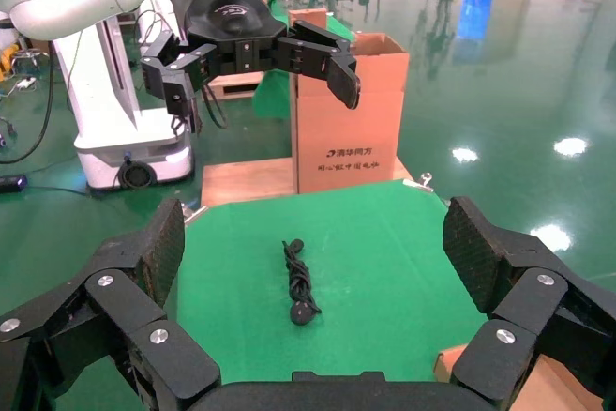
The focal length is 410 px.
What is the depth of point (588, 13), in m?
3.799
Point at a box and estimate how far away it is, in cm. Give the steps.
Location: (344, 138)
Edge pixels: (292, 115), (401, 110)
Apparent size = √((401 − 292)² + (115 − 110)²) = 109 px
True size ≈ 34.1 cm
Depth = focal length × true size ÷ apparent size = 410 × 34.1 ÷ 109 = 128.3 cm
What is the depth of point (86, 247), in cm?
161.9
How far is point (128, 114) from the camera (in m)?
1.867
